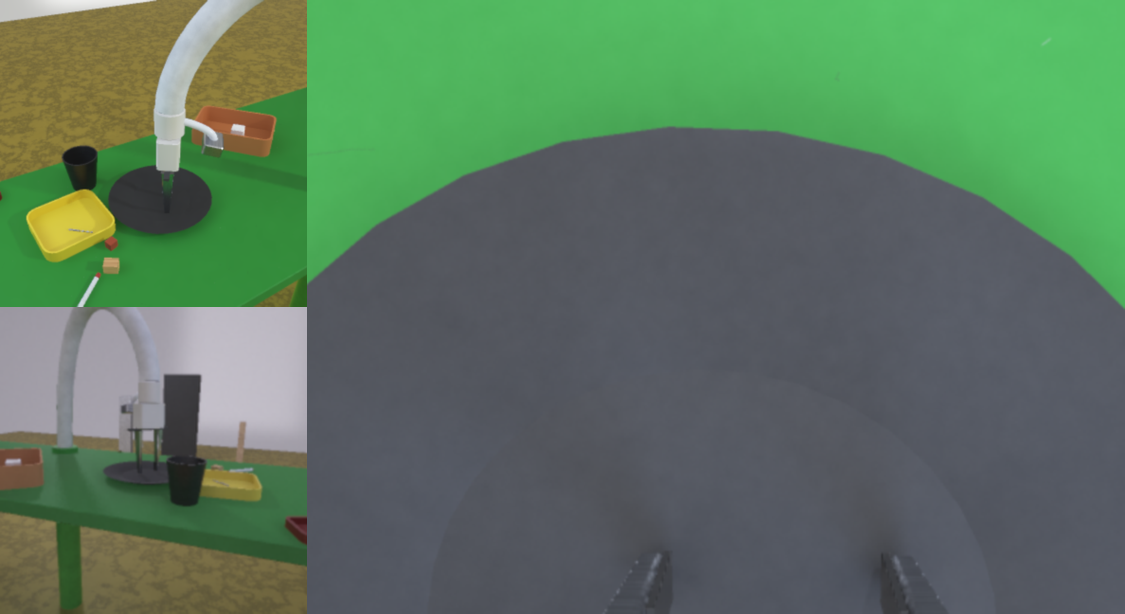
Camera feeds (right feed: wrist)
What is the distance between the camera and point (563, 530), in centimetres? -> Close to 16.1 centimetres.
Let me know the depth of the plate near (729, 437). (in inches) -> I'd say 6.1 inches.
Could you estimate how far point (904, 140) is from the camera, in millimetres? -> Close to 148 millimetres.
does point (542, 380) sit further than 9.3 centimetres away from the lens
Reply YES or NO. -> YES
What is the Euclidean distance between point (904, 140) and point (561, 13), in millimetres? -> They're about 73 millimetres apart.
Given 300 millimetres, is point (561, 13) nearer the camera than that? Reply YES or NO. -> YES
